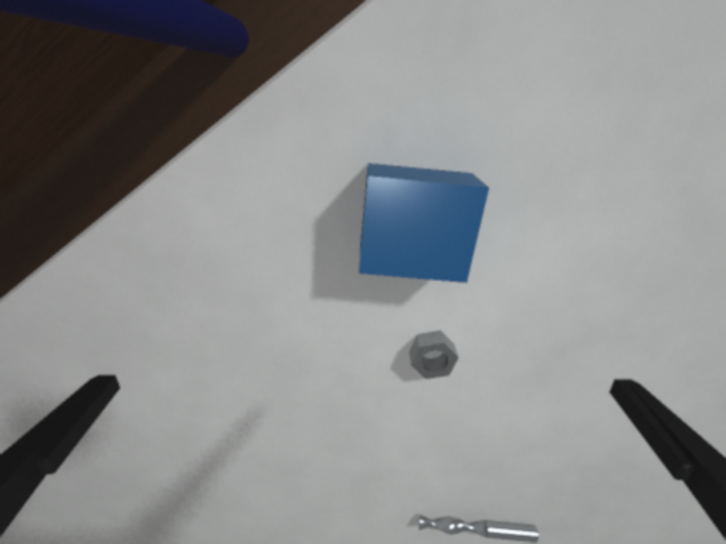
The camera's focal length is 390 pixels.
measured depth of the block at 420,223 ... 0.180 meters.
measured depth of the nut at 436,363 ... 0.249 meters.
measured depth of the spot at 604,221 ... 0.213 meters.
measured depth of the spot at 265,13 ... 0.961 meters.
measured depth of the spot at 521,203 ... 0.209 meters.
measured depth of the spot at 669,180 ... 0.202 meters.
